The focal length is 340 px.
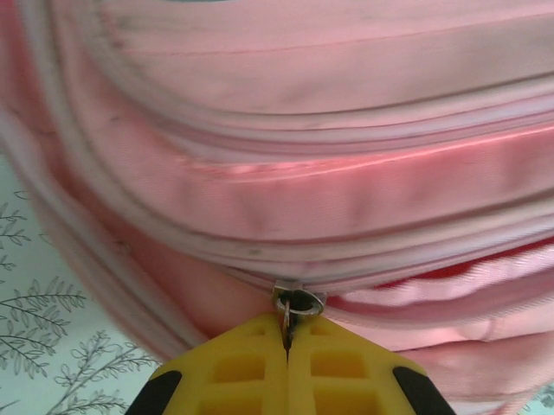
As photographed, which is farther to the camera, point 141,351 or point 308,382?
point 141,351

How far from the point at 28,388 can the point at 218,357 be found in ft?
0.43

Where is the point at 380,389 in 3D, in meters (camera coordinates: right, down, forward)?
(0.017, 0.031, 0.058)

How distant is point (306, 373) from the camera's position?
63 mm

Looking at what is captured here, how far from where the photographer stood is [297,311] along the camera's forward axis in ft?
0.29

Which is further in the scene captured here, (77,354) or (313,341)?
(77,354)

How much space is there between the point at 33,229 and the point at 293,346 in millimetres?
150

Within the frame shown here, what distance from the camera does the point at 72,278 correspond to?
0.16 m

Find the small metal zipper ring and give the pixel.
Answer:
(296,303)

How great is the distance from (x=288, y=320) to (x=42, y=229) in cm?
14.0

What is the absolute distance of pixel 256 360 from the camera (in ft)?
0.23

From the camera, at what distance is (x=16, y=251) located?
0.508 feet

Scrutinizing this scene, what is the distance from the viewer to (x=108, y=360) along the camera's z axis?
0.511ft

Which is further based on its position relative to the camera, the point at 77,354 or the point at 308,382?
the point at 77,354

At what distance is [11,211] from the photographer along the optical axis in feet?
0.52

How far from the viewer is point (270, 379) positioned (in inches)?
2.41

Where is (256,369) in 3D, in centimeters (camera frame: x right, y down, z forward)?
(-0.5, 3.4, 7.1)

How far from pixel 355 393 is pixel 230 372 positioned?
0.03 m
